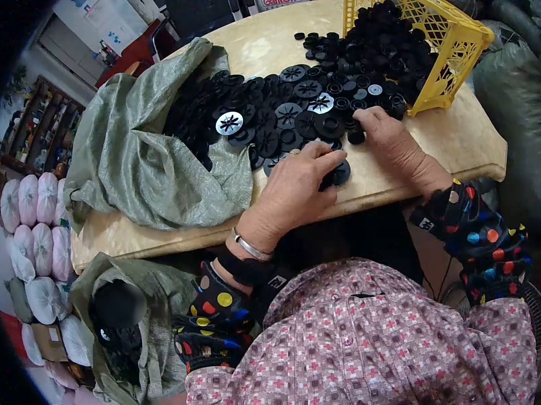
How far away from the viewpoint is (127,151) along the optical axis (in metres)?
0.452

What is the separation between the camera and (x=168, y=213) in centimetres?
34.9

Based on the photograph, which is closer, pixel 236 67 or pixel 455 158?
pixel 455 158

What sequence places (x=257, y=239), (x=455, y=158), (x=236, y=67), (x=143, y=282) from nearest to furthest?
(x=257, y=239) → (x=455, y=158) → (x=143, y=282) → (x=236, y=67)

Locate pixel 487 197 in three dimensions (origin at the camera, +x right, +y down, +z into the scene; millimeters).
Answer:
(980, -33, 559)

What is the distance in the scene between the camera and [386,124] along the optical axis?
237 millimetres

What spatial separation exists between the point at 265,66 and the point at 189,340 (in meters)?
0.550

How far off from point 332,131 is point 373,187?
0.113 metres

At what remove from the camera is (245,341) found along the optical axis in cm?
22.5

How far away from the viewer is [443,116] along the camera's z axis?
0.917ft

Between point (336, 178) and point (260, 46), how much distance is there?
440mm

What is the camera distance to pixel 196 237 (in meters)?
0.376

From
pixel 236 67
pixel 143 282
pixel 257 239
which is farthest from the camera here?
pixel 236 67

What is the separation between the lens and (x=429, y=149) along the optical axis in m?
0.277

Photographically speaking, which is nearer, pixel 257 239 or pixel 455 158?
pixel 257 239

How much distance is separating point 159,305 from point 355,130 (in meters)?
0.466

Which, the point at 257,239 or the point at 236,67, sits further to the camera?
the point at 236,67

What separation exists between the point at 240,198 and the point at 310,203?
0.141m

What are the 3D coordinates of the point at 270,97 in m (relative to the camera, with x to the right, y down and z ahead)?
(-0.005, -0.199, 0.359)

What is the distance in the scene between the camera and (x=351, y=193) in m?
0.305

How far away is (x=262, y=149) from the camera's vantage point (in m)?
0.345

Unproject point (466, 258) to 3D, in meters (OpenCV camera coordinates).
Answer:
(0.263, 0.077, 0.181)

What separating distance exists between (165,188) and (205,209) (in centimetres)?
11.7
